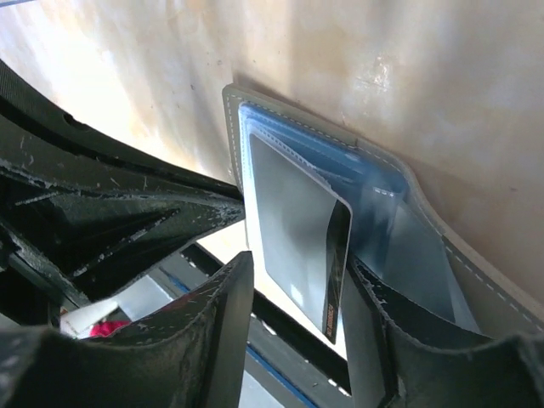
TCP to the thin glossy card at <296, 225> along tool axis = 0.3 inches
